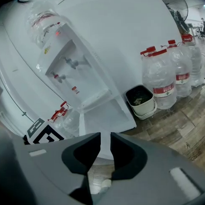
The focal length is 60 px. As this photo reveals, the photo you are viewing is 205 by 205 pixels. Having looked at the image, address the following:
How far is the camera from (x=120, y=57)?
17.18 inches

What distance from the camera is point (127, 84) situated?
0.567 meters

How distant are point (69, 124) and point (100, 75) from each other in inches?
17.88

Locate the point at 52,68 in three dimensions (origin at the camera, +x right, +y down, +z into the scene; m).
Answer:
(-0.269, -0.179, 0.268)

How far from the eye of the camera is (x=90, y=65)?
0.875ft

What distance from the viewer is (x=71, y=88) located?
1.158 ft

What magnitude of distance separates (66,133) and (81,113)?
429mm

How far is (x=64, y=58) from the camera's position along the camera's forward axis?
215 millimetres

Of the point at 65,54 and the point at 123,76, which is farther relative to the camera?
the point at 123,76

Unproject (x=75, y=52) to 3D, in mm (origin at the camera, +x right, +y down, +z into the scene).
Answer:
(-125, -223, 231)

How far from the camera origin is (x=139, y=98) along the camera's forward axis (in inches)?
19.85

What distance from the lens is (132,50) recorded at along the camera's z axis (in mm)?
396

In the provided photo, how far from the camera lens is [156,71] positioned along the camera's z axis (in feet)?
0.906

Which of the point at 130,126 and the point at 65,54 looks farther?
the point at 130,126

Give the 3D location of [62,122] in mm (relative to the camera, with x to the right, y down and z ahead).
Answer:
(-351, 171, 493)

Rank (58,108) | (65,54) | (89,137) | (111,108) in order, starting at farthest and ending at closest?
1. (58,108)
2. (111,108)
3. (65,54)
4. (89,137)

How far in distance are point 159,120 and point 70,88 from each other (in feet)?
2.322

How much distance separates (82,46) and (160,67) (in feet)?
1.416

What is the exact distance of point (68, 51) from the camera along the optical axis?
0.224 metres

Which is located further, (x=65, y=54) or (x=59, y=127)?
(x=59, y=127)

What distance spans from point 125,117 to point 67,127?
0.536 m

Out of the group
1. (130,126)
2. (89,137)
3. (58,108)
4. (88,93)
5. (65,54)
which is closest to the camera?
(89,137)

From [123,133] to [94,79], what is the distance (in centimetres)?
53.0
